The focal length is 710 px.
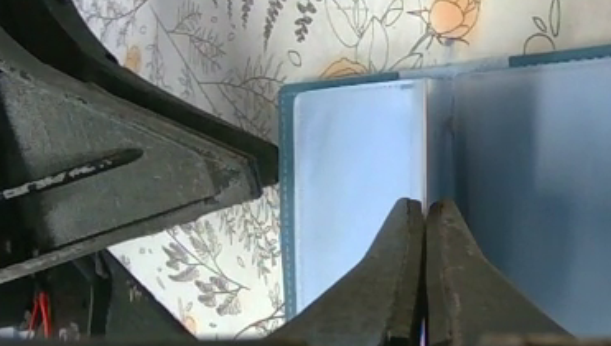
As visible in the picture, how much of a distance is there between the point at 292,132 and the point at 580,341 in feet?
0.657

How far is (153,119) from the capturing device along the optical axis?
224mm

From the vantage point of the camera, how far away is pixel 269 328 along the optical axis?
10.71 inches

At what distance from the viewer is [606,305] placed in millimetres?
145

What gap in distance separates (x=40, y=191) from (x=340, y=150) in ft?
0.305

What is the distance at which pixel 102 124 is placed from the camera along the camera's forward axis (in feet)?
0.741

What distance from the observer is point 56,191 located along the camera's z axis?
9.13 inches

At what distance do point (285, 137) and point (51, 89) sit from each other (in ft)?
0.228

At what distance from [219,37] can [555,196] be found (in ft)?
0.591

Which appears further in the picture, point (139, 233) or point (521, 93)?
point (139, 233)

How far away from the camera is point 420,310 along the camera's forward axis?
0.308 feet

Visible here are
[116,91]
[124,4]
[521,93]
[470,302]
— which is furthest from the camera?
[124,4]

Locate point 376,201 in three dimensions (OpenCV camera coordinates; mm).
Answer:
(20, 8, 199)

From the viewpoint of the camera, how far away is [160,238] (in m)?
0.347

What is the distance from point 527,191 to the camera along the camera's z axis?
160 mm

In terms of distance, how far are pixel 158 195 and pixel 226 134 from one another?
0.123 ft

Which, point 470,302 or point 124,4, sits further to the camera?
point 124,4

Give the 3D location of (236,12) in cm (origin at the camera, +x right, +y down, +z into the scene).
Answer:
(-2.6, -6.4, 28.7)

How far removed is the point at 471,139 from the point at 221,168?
0.268 feet

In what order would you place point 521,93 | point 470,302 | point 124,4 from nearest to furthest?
point 470,302 < point 521,93 < point 124,4

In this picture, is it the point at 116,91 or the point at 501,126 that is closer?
the point at 501,126

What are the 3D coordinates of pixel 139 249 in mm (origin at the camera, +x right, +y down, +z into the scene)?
(-78, 36, 366)

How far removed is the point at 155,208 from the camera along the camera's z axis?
0.746ft
